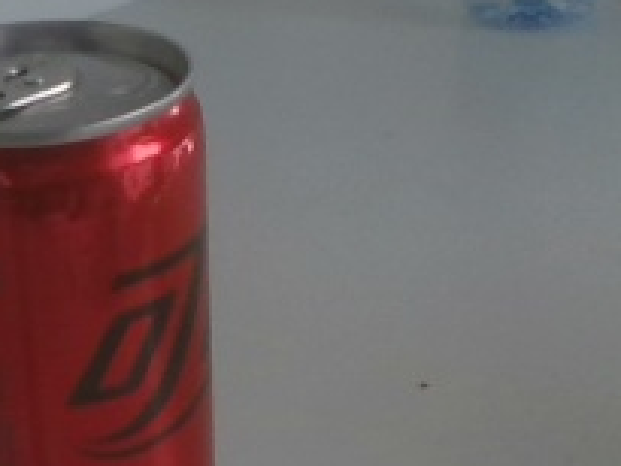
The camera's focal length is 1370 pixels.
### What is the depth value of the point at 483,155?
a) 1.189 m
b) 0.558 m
b

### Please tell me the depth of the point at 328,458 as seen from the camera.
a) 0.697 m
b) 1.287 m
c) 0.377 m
c

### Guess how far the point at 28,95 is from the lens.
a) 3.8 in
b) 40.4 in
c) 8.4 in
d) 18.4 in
c

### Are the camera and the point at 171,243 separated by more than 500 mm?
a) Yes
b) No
b

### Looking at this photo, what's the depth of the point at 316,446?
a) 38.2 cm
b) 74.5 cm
a

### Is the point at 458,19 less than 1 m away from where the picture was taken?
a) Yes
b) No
a

